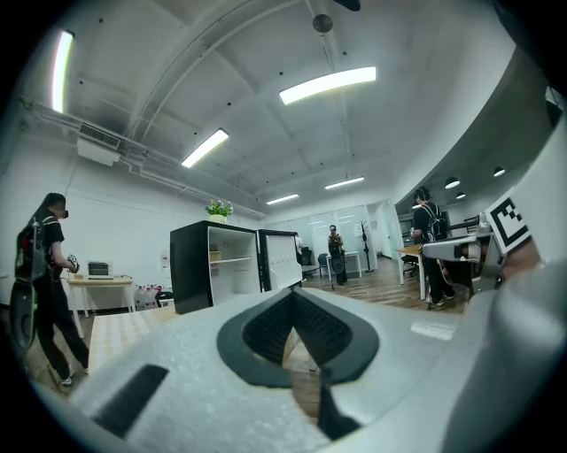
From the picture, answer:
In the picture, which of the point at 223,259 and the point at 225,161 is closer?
the point at 223,259

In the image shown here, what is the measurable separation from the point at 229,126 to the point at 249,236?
2820mm

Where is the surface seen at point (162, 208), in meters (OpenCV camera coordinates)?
(-3.144, -0.423, 2.668)

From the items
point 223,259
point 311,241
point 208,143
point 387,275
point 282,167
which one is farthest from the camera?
point 311,241

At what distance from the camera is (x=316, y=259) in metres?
4.731

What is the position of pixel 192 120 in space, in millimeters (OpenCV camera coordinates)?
(-1880, -2100, 1944)

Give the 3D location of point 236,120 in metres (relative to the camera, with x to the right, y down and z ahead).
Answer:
(-1.036, -2.158, 2.251)

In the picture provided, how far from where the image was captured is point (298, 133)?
9.303ft

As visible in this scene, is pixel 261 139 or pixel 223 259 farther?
pixel 261 139

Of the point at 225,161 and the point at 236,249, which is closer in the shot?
the point at 236,249

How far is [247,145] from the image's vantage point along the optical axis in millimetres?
3027

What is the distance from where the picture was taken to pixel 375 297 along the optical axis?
192.3cm

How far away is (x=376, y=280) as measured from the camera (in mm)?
2820

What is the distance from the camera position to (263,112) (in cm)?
218.6

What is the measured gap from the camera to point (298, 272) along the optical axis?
106.5cm

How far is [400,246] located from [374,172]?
281.2cm

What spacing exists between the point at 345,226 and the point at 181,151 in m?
5.457

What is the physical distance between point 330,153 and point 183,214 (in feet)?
15.175

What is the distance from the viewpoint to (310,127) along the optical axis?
2.696 m

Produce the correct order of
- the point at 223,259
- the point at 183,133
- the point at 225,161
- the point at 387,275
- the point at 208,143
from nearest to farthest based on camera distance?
the point at 223,259 → the point at 208,143 → the point at 183,133 → the point at 387,275 → the point at 225,161

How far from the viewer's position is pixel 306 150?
348.5 cm

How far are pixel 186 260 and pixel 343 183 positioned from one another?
413.6cm

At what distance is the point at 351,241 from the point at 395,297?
2.760 m
